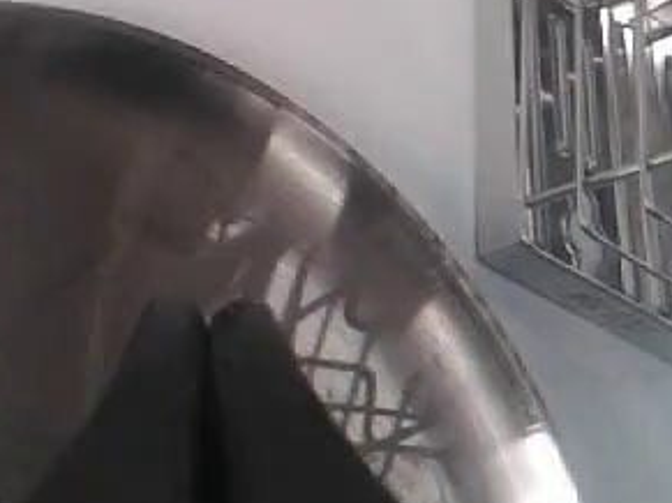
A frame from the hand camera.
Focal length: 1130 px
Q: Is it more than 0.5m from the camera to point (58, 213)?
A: No.
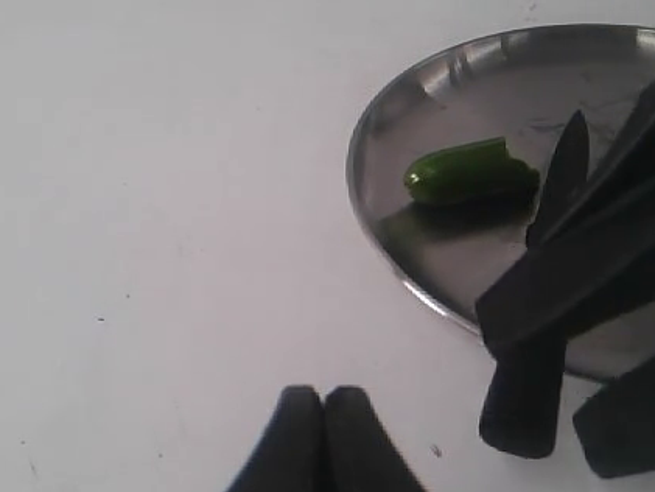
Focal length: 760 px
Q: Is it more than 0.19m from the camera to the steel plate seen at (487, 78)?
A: Yes.
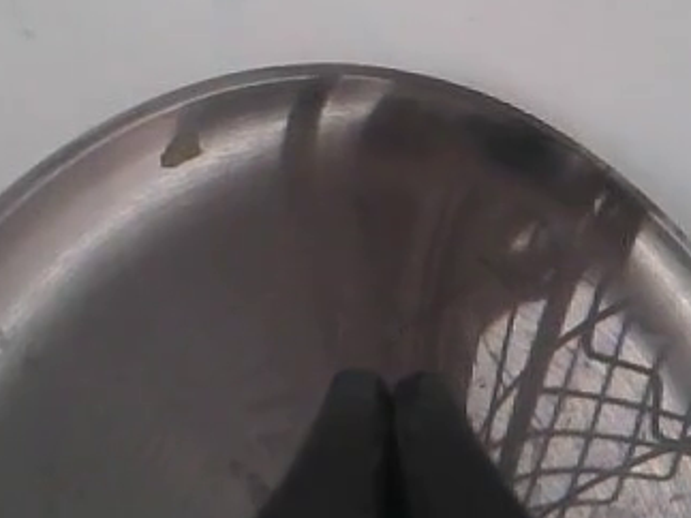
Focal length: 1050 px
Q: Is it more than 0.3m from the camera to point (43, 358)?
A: No.
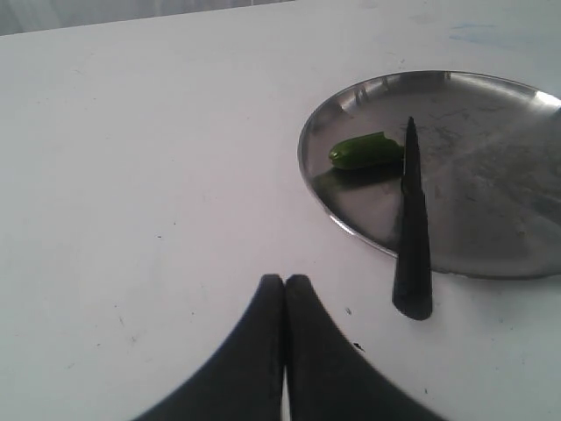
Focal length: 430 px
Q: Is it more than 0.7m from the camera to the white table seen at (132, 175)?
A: No.
